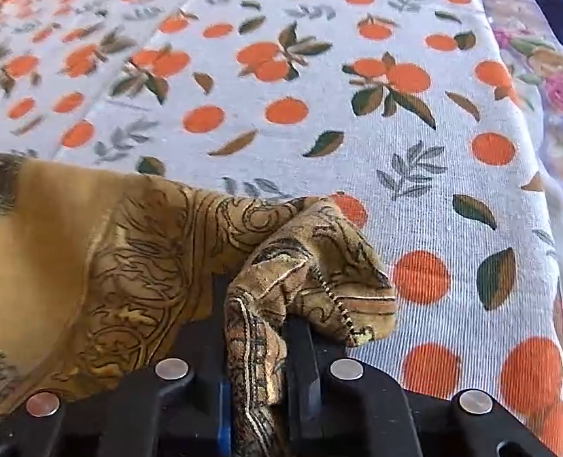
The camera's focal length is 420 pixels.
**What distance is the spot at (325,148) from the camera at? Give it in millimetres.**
184 millimetres

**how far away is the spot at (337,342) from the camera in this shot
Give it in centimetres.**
10.0 centimetres

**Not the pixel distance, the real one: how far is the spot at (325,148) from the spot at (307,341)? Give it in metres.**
0.110 metres

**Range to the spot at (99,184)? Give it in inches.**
5.9 inches

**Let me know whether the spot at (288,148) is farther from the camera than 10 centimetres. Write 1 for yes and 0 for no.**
1

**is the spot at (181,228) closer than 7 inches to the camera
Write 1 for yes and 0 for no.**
1

